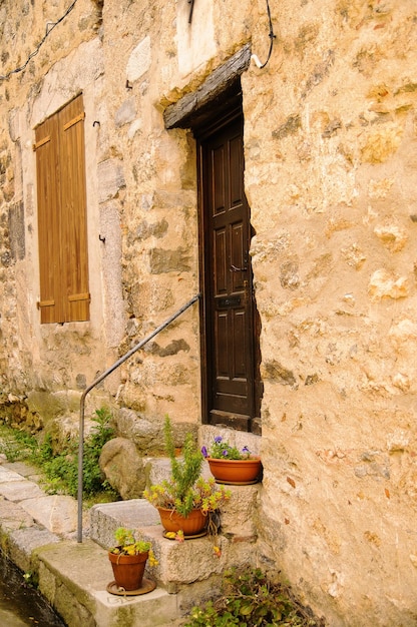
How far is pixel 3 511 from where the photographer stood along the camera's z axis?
490 cm

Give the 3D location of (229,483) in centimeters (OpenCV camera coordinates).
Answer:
(10, 85, 360)

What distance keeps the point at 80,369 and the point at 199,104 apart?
272 centimetres

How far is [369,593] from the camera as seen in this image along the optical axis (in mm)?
2762

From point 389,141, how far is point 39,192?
479cm

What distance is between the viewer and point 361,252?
282 centimetres

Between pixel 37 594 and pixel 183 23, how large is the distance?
3.33m

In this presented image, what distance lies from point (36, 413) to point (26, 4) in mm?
3929

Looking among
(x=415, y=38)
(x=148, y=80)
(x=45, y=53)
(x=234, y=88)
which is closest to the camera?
(x=415, y=38)

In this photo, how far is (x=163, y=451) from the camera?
15.5ft

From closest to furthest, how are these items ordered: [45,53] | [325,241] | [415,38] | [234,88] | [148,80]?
1. [415,38]
2. [325,241]
3. [234,88]
4. [148,80]
5. [45,53]

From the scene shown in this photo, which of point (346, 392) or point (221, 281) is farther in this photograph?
point (221, 281)

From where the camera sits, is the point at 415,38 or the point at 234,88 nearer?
the point at 415,38

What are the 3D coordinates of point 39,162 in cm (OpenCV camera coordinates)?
(-159, -142, 680)

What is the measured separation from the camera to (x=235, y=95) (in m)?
4.02

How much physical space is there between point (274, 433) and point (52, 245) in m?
3.80

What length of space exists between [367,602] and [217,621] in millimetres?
753

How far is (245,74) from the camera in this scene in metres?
3.57

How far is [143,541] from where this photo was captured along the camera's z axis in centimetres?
347

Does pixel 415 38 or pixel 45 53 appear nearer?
pixel 415 38

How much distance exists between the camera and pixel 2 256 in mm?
7922

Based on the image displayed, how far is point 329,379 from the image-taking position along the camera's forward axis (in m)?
3.00

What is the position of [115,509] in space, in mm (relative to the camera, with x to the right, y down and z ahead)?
(-532, 1124, 4133)
